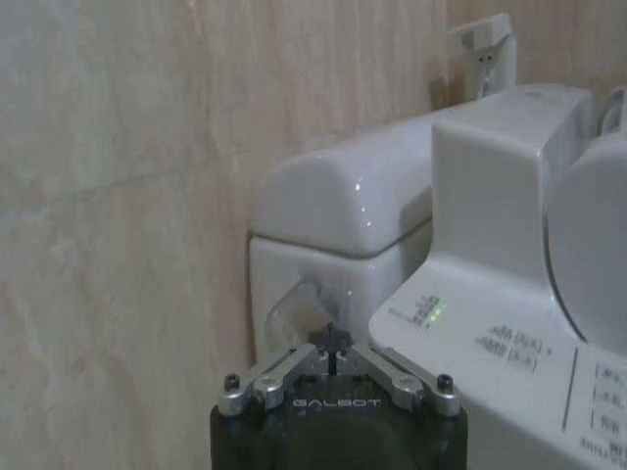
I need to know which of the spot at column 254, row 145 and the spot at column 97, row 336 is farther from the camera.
spot at column 254, row 145
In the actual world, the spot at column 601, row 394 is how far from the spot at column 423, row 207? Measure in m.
0.166
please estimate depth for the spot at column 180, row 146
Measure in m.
0.292
